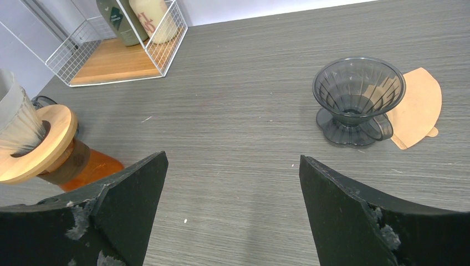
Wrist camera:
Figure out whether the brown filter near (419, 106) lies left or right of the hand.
Right
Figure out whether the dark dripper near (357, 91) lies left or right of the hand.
Right
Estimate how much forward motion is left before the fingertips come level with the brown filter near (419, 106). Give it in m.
~0.170 metres
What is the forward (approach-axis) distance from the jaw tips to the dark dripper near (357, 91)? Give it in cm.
~18.5 centimetres
